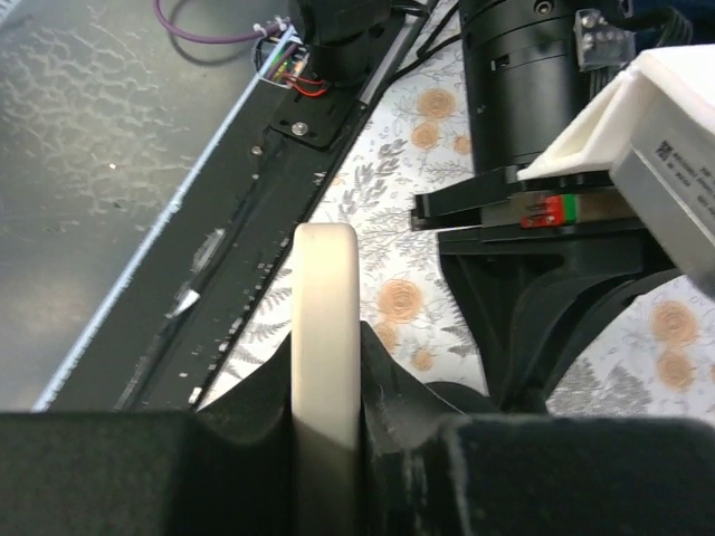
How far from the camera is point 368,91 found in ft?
1.691

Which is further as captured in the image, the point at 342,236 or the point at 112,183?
the point at 112,183

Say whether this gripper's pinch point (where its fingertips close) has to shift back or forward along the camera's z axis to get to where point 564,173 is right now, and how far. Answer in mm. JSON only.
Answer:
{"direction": "back", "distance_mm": 22}

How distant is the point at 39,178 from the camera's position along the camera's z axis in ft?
1.635

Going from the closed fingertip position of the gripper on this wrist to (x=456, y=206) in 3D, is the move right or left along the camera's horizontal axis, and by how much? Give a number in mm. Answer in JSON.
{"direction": "right", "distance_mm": 44}

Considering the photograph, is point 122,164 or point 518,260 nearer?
point 518,260

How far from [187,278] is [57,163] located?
207 millimetres

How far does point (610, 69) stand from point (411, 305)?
305mm

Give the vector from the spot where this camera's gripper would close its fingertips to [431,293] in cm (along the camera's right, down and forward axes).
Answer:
(7.5, 0.3, 29.7)

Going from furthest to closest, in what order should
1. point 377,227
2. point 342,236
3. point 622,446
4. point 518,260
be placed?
point 377,227 > point 518,260 > point 342,236 > point 622,446

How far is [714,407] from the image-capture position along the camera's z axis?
0.408m

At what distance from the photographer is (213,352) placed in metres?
0.436

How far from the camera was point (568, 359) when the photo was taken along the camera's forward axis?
202mm

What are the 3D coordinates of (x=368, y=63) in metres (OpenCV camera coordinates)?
(0.011, -0.217, 0.514)

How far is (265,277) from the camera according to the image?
456 mm

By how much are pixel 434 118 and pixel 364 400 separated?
0.460 meters

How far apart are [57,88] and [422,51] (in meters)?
0.415

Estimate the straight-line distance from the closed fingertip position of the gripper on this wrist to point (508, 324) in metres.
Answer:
0.084

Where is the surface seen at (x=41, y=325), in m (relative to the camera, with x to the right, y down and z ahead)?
(-0.303, 0.055, 0.446)

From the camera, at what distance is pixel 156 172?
49.4 centimetres

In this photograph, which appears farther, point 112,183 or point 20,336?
point 112,183

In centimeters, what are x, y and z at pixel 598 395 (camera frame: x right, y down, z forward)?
(20.3, 10.8, 41.4)

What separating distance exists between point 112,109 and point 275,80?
18.4 cm

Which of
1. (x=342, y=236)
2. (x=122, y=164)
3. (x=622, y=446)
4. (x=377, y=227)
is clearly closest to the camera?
(x=622, y=446)

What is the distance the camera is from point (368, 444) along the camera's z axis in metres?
0.074

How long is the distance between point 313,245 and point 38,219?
1.681ft

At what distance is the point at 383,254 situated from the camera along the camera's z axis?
460 mm
